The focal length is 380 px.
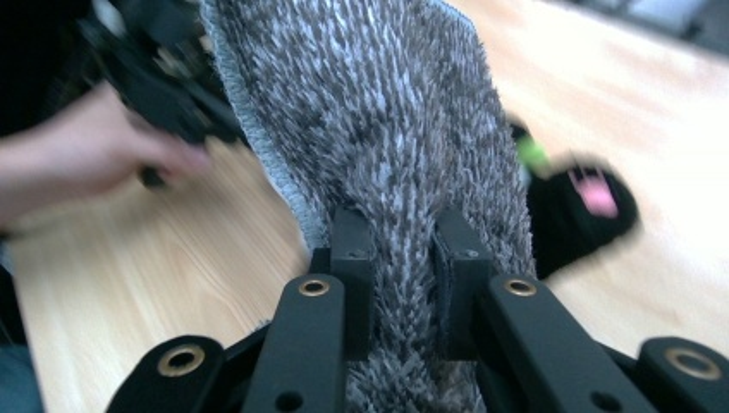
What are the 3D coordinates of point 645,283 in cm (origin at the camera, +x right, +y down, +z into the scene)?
(18.5, 5.0, 24.3)

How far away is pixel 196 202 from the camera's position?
339 mm

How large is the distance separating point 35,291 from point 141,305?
107mm

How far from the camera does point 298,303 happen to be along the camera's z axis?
2.60 inches

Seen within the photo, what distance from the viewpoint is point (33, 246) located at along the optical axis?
0.34m

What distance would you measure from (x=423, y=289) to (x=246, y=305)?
0.22 meters

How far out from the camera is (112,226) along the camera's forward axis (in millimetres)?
339

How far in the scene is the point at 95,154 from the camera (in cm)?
23.7

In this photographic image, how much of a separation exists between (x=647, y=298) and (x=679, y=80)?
8.71 inches

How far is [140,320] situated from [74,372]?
5.3 centimetres

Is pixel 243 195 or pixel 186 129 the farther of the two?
pixel 243 195

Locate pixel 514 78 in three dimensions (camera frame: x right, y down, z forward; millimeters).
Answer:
(148, -125, 365)

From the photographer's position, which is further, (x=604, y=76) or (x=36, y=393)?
(x=604, y=76)

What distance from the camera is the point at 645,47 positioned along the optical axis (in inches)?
14.21

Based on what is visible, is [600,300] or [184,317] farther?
[184,317]

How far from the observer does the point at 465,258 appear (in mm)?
76

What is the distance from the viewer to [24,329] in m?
0.31
